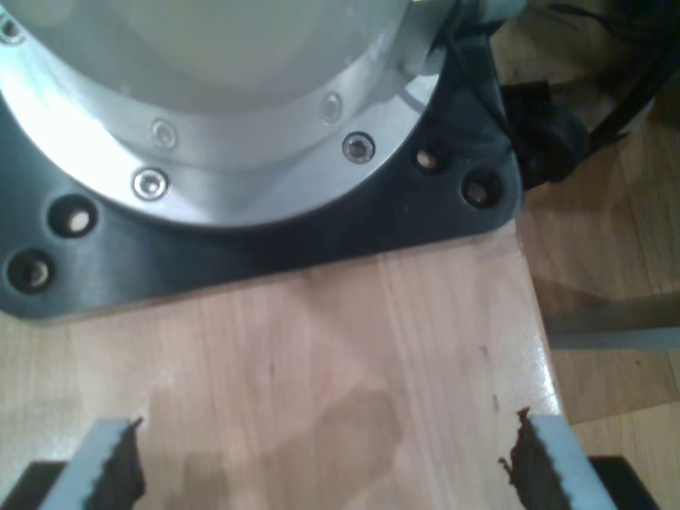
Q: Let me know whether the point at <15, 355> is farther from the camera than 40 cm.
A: no
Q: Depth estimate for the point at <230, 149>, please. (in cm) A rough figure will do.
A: 15
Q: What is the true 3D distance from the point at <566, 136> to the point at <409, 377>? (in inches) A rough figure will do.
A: 3
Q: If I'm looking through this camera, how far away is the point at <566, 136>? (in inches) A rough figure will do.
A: 7
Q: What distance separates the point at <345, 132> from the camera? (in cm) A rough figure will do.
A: 17
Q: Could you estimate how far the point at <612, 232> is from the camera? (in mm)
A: 1008
